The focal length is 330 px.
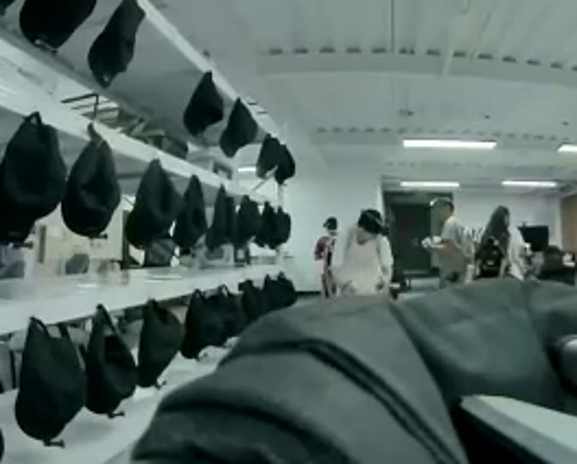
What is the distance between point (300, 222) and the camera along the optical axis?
17.650 ft

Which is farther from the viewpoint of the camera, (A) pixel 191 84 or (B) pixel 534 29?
(B) pixel 534 29

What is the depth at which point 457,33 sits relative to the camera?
1.885 m

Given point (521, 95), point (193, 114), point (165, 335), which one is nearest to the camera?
point (165, 335)

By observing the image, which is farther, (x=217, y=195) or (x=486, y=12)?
(x=486, y=12)

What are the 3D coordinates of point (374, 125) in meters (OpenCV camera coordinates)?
(1.131, -1.510, 4.474)

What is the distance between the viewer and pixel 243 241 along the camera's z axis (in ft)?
5.711

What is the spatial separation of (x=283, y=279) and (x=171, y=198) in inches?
45.09

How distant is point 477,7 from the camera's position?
1.833 m

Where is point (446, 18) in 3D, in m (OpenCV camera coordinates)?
(1.051, -1.662, 2.059)

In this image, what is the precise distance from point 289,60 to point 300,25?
1.476ft

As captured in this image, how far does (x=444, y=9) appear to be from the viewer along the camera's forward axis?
196.7 centimetres

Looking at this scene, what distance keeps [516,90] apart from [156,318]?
3.622 meters

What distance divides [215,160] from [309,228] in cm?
347.9

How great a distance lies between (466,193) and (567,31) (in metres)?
2.919

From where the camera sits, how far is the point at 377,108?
3.868 metres

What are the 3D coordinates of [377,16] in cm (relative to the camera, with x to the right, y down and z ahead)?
(54.3, -165.5, 223.9)

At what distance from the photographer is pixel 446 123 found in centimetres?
397.6

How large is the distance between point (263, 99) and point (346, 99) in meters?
0.942

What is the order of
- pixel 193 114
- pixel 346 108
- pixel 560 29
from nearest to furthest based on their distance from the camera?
pixel 193 114, pixel 560 29, pixel 346 108

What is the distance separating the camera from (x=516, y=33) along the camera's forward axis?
1.961 meters

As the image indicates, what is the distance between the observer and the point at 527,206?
401.5 centimetres

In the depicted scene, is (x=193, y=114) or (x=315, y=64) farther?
(x=315, y=64)
